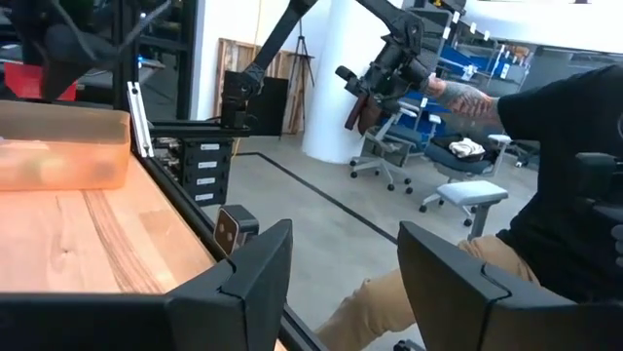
In camera coordinates, point [188, 133] has a depth of 71 centimeters.
Point [83, 132] is at a depth of 54 centimeters.
The distance separating point [188, 133] and point [196, 156] is roughly 6 centimeters.
The estimated depth of point [501, 28] from the camera is 410 centimeters.
The scene depth at point [572, 33] is 382 centimeters.
